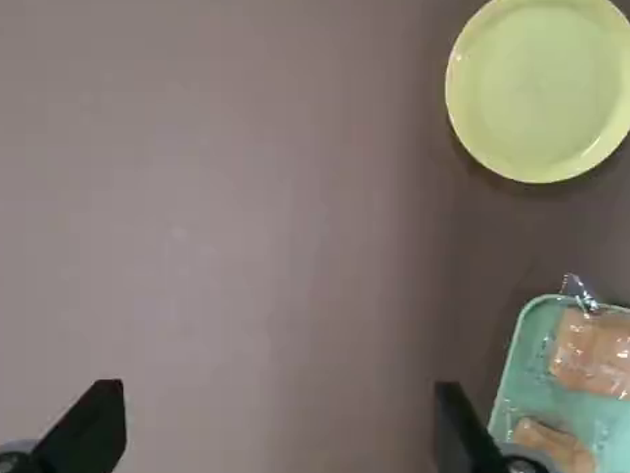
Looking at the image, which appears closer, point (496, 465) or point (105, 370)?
point (496, 465)

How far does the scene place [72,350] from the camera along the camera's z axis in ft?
1.88

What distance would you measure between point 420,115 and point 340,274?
17.9cm

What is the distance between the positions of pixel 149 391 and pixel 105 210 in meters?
0.20

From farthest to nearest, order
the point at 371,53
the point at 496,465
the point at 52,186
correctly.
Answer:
the point at 52,186 → the point at 371,53 → the point at 496,465

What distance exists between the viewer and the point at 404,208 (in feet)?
1.75

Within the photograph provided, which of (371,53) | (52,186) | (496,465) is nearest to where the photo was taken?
(496,465)

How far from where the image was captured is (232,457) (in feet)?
1.93

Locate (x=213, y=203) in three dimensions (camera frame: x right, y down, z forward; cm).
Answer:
(-10.5, -3.4, 53.9)

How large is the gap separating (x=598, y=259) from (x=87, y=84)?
21.61 inches

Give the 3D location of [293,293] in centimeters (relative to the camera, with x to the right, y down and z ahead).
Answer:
(-2.3, 5.9, 55.3)

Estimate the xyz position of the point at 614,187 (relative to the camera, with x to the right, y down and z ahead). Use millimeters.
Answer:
(299, -49, 524)

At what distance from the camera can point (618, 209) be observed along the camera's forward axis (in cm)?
52.8

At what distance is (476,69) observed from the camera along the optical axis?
1.650ft

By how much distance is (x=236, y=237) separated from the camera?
0.55 m

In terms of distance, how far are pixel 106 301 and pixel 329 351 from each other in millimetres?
245

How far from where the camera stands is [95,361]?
57.4 centimetres

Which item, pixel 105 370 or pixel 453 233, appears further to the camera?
pixel 105 370

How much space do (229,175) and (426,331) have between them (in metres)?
0.26

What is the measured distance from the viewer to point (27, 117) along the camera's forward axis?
530 millimetres

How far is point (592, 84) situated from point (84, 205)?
1.717 feet

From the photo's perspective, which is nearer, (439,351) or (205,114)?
(205,114)

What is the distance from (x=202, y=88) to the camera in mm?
520
